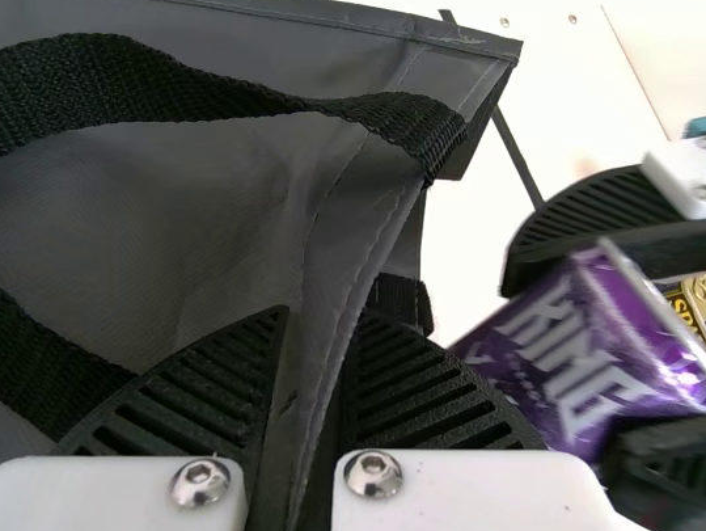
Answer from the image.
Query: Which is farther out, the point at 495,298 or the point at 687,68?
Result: the point at 687,68
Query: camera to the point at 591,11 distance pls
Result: approx. 70.9 cm
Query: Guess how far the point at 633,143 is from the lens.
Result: approx. 65.8 cm
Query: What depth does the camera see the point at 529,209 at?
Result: approx. 53.2 cm
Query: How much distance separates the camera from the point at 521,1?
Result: approx. 62.5 cm
